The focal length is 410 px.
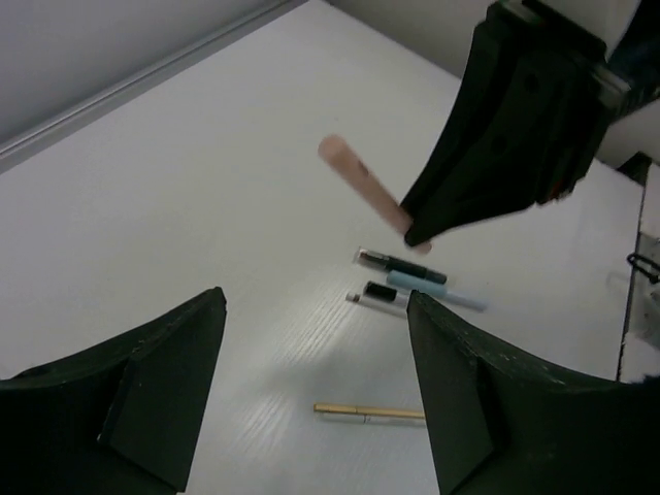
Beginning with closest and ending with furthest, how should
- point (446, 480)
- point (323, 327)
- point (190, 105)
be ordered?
1. point (446, 480)
2. point (323, 327)
3. point (190, 105)

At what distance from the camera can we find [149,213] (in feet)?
1.466

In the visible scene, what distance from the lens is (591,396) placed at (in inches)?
1.75

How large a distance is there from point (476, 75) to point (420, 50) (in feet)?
2.367

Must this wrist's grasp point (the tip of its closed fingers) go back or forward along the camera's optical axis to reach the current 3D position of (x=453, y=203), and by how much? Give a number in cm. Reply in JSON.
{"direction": "forward", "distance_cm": 7.3}

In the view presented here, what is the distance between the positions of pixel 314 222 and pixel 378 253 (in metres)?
0.087

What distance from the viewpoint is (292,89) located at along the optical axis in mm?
618

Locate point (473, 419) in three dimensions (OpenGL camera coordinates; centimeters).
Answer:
(2.8, -3.5, -8.1)

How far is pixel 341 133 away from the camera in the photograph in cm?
58.9

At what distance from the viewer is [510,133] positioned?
0.190 m

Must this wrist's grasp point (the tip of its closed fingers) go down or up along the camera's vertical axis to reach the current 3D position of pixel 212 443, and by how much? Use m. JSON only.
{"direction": "down", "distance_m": 0.149}

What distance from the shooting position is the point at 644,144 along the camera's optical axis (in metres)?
0.733

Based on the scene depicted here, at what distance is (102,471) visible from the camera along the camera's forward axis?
0.074 m

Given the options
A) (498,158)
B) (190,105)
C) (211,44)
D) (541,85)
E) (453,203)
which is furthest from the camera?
(211,44)

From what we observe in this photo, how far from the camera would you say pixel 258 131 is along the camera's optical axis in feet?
1.816

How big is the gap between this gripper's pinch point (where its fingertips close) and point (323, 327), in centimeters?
28.2

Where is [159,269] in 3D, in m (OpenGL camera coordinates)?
(-0.180, -0.022, -0.416)

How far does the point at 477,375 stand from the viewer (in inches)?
3.11

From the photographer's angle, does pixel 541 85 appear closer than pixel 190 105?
Yes

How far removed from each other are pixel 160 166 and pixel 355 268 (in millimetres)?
264

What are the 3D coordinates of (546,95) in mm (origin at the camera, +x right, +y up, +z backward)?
(89, 64, -168)

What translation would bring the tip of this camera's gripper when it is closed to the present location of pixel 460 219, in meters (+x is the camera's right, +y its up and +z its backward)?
(0.081, 0.035, -0.086)

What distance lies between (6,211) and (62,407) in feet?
1.507

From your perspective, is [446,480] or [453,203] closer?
[446,480]

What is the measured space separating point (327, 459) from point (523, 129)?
313 millimetres

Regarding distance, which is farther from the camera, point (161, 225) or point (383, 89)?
point (383, 89)

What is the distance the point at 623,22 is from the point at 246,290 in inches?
14.29
